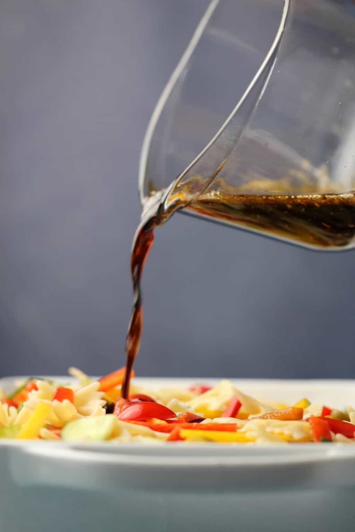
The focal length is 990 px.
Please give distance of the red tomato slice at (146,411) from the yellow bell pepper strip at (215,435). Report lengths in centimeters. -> My estimate is 8.2 centimeters.
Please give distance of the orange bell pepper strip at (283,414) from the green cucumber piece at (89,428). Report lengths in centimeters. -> My estimate is 13.5 centimeters.
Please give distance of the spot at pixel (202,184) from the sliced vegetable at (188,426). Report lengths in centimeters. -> My estimate is 16.8 centimeters.
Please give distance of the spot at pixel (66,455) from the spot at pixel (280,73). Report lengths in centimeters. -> My estimate is 30.3 centimeters.
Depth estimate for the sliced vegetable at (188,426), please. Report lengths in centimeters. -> Maybe 56.3 centimeters.
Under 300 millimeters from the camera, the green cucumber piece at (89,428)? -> no
